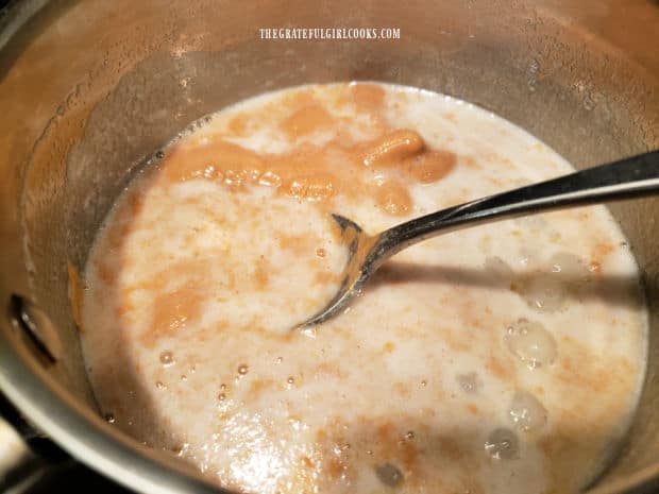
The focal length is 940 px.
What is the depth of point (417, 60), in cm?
30.7
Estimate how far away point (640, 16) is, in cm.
25.7
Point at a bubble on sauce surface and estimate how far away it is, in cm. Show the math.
Position in the image: (530, 342)
Edges: (509, 325), (553, 360)
Size in the image = sqrt((553 - 509)^2 + (360 - 325)^2) = 56 px
True size ≈ 1.5 cm
Depth = focal length * true size / size in the image = 940 * 1.5 / 56 = 25.2 cm
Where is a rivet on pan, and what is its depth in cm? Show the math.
Position in the image: (35, 327)
Edges: (12, 295), (58, 357)
Size in the image = sqrt((58 - 12)^2 + (357 - 295)^2) = 77 px
True size ≈ 1.8 cm
Depth = focal length * true size / size in the image = 940 * 1.8 / 77 = 22.0 cm
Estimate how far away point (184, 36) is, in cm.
28.2
